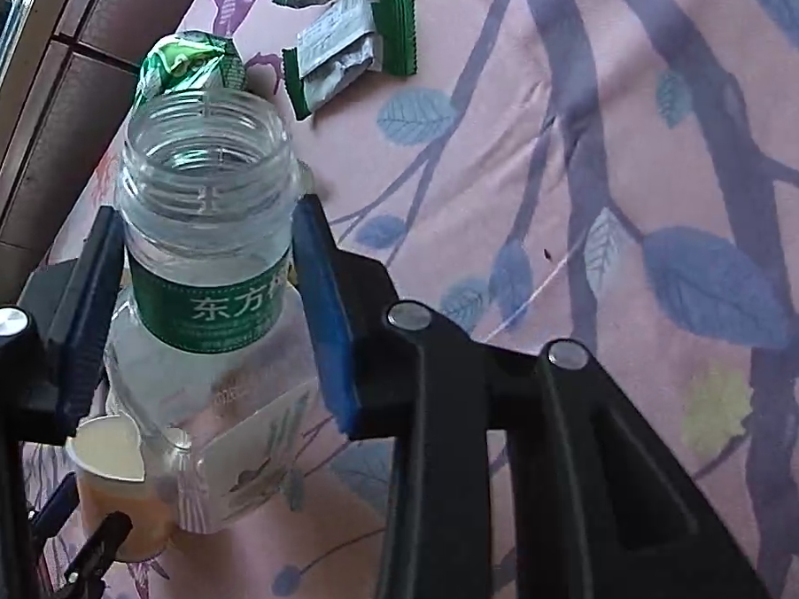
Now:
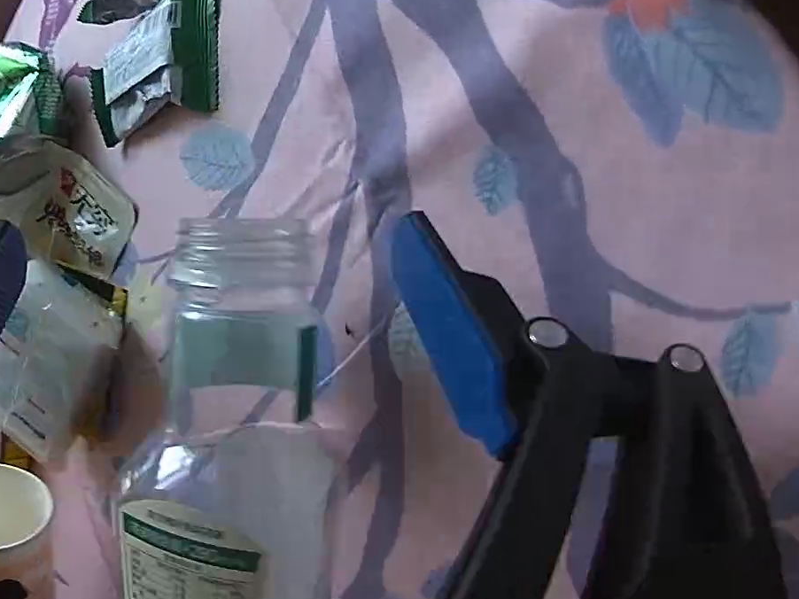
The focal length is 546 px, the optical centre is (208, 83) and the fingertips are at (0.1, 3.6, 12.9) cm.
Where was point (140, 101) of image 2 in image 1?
[338, 70]
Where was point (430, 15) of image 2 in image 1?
out of view
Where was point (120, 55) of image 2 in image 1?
[316, 32]
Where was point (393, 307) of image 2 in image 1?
[589, 225]
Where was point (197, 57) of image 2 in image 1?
[395, 28]
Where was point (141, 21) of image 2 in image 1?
[337, 2]
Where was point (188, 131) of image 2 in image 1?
[384, 96]
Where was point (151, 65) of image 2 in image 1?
[351, 35]
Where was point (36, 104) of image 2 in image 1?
[223, 83]
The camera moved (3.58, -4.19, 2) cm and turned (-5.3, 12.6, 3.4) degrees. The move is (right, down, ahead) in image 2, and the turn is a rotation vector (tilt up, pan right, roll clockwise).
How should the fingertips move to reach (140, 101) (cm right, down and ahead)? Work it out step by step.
Match in image 1: (338, 70)
Lens distortion: small
Corrected for the turn = (338, 70) rotated by (5.3, -12.6, -3.4) degrees = (214, 16)
Shift in y = 16 − 101 = -85 px
Pixels from centre = 16 − 83 = -67 px
Depth = (focal length × move down − pixels from centre × move ahead) / shift = (546 × (-4.19) − (-67) × 2) / (-85) = (-2287.74 − (-134)) / (-85) = -2153.74 / (-85) = 25.3 cm
Right of the camera = (x − centre x) × depth / focal length = (140 − 208) × 25.3 / 546 = -3.2 cm
Down from the camera = (y − centre y) × depth / focal length = (101 − 83) × 25.3 / 546 = 0.8 cm
Offset = (right, down, depth) − fingertips = (-3.2, 0.8, 25.3) − (0.1, 3.6, 12.9) = (-3.3, -2.8, 12.4) cm
Would the fingertips close on that exact spot? no
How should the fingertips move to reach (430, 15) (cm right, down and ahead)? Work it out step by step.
Match in image 1: out of view, so can't triangulate
Estimated depth ≈ 15.4 cm
Right of the camera ≈ 6.7 cm
Down from the camera ≈ -2.1 cm
Offset = (right, down, depth) − fingertips = (6.7, -2.1, 15.4) − (0.1, 3.6, 12.9) = (6.6, -5.7, 2.5) cm
Would the fingertips close on that exact spot? no
